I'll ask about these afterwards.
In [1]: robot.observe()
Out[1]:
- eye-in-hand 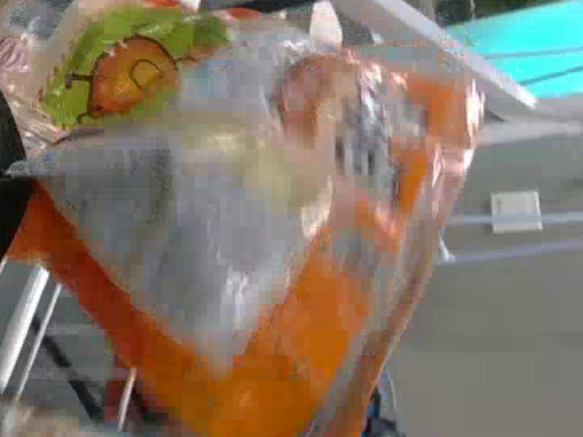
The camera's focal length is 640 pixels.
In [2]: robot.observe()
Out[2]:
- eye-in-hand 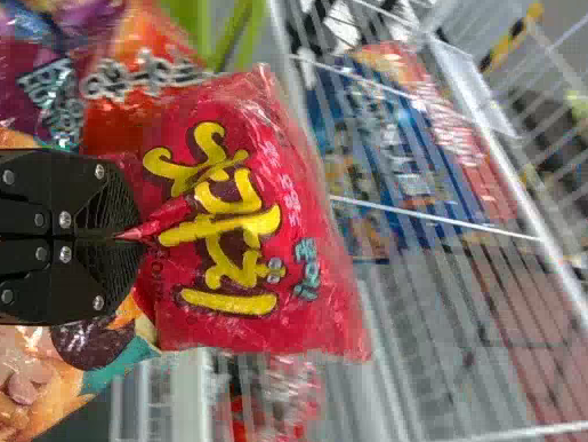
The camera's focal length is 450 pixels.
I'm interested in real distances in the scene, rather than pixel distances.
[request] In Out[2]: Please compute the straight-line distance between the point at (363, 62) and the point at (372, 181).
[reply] 0.16 m
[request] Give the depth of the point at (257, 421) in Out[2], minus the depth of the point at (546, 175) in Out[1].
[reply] -1.14 m
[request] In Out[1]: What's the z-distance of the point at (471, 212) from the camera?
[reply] 1.77 m
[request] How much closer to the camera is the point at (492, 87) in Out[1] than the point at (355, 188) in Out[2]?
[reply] 0.18 m
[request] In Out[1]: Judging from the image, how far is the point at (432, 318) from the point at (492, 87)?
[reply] 1.37 m
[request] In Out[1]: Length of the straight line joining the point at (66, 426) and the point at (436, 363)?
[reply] 1.50 m
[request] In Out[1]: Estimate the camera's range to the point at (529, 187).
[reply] 1.74 m
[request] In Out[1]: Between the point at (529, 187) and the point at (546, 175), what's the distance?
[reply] 0.05 m
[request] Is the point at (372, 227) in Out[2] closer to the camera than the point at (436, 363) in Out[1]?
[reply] Yes
